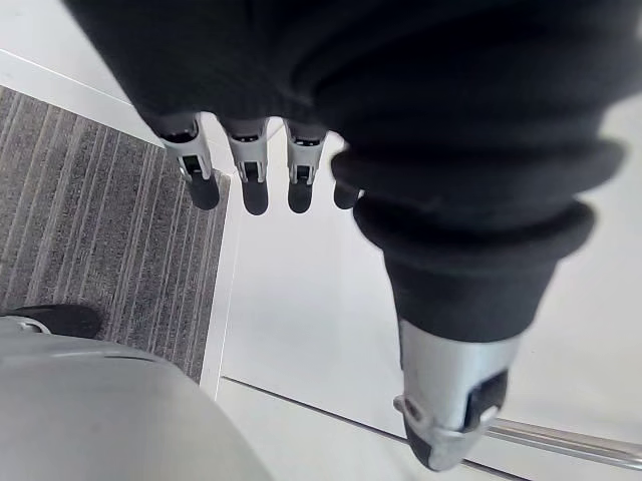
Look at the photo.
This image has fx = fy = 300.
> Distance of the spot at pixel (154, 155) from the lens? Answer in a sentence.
From the viewpoint of this photo, the spot at pixel (154, 155) is 22.4 inches away.
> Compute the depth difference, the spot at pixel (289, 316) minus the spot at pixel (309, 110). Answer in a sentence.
From the camera, the spot at pixel (289, 316) is more distant than the spot at pixel (309, 110) by 16.7 inches.
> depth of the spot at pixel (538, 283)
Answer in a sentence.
The scene depth at the spot at pixel (538, 283) is 2.7 inches.
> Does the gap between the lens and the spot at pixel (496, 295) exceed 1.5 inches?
Yes.
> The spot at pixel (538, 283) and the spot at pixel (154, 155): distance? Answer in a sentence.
Going straight from the spot at pixel (538, 283) to the spot at pixel (154, 155) covers 25.6 inches.
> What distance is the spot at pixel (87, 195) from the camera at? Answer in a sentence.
The estimated depth of the spot at pixel (87, 195) from the camera is 19.5 inches.
